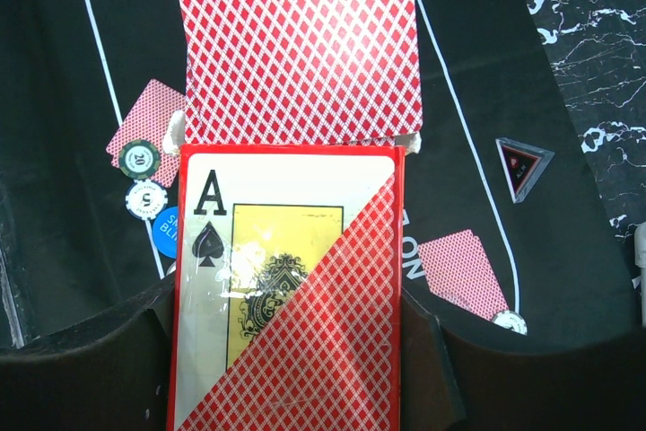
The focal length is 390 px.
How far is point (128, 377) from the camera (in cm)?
7.9
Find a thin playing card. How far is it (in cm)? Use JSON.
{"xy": [303, 65], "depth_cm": 11.5}
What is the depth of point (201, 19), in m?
0.117
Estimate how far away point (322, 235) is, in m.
0.108
